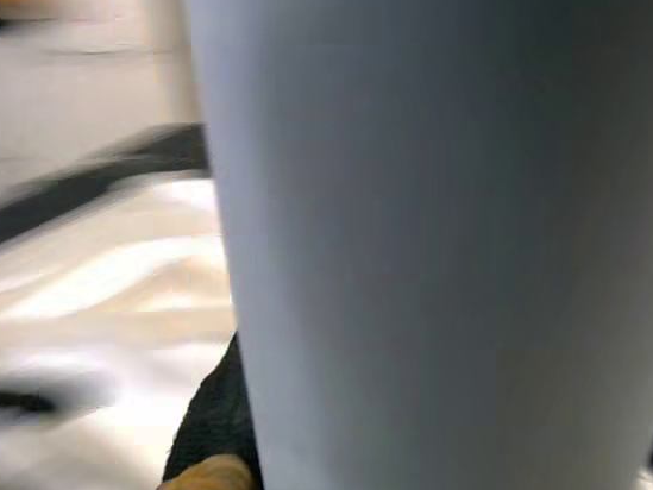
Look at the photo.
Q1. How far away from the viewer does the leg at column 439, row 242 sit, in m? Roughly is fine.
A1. 0.05 m

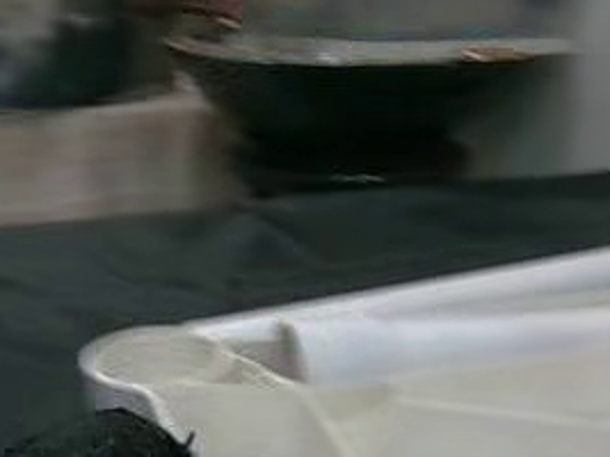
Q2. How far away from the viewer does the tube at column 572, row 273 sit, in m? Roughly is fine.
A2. 0.46 m

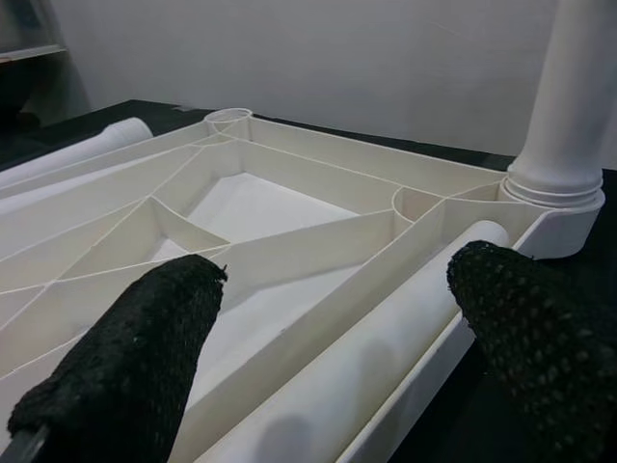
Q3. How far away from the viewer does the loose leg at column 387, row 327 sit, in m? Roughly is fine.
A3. 0.15 m

